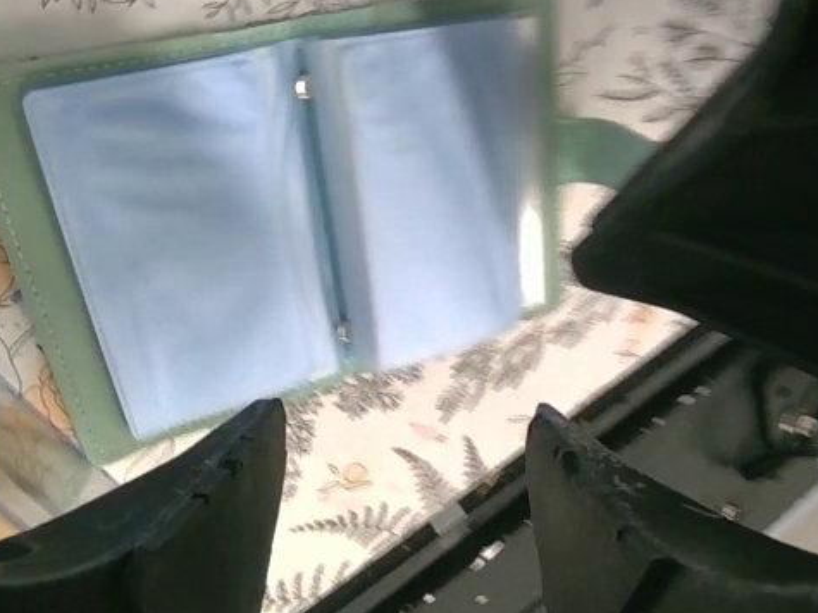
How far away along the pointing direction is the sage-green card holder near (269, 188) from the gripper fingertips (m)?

0.076 m forward.

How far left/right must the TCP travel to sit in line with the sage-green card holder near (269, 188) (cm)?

Estimate: 3.7 cm to the left.

